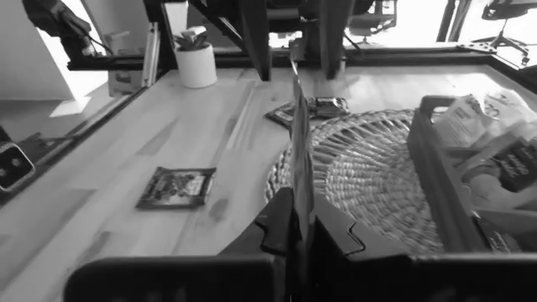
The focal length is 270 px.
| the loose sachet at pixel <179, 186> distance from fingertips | 24 cm |
